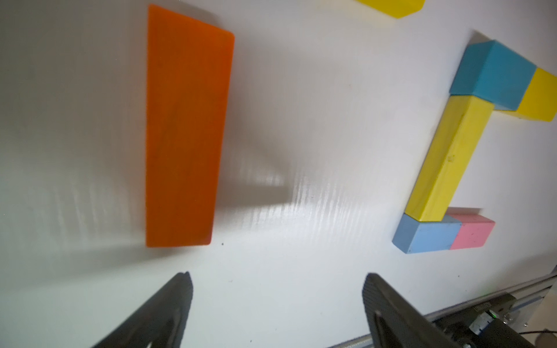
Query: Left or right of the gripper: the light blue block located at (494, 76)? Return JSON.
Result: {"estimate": "right"}
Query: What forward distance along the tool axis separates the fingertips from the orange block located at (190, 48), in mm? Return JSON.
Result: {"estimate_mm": 21}
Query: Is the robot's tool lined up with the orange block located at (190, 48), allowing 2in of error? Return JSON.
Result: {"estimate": false}
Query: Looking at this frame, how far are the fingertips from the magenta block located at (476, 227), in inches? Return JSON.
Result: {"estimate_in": 8.2}
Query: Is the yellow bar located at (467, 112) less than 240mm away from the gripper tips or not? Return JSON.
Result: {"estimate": true}
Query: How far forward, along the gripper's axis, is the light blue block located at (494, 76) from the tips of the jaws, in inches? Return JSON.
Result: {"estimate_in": 3.0}
